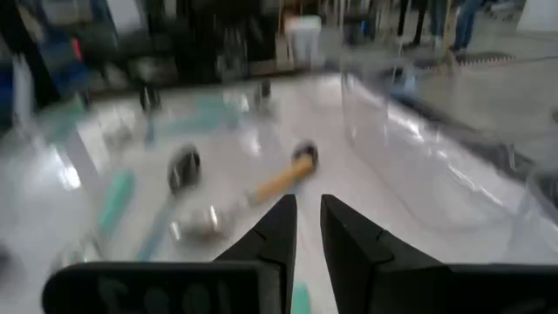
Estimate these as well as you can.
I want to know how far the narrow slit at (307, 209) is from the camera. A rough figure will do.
31 cm

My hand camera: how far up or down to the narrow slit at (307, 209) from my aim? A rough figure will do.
10 cm down

